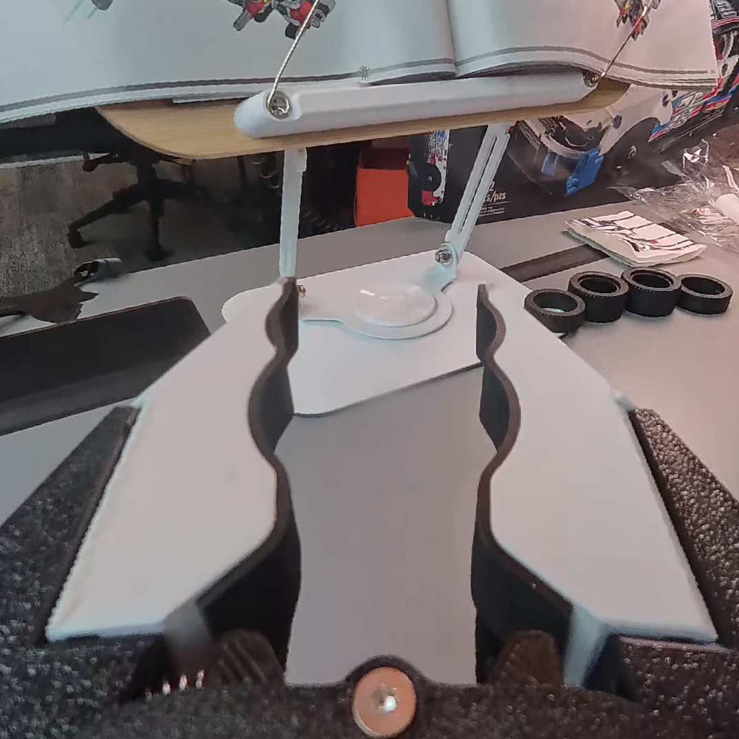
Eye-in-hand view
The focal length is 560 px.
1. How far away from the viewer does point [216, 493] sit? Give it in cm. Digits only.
8.0
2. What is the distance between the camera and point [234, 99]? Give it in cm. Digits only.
25.2
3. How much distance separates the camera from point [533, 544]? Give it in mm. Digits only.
71
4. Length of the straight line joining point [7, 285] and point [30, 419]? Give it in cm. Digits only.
201.4
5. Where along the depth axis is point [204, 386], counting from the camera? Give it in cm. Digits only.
9.9
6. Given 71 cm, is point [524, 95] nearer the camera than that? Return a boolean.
True
